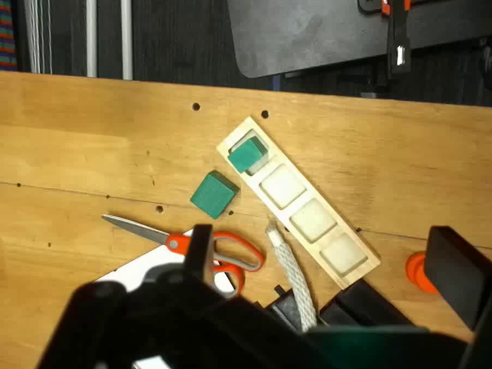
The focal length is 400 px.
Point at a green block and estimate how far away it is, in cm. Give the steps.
Location: (216, 191)
Opposite edges: (202, 210), (226, 177)
Apparent size = √((226 − 202)² + (210 − 177)²) = 41 px
Physical size ≈ 4.7 cm
Depth = focal length × physical size ÷ apparent size = 400 × 4.7 ÷ 41 = 45.9 cm
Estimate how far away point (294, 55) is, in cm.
47.9
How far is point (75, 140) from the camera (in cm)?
50.6
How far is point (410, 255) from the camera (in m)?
0.44
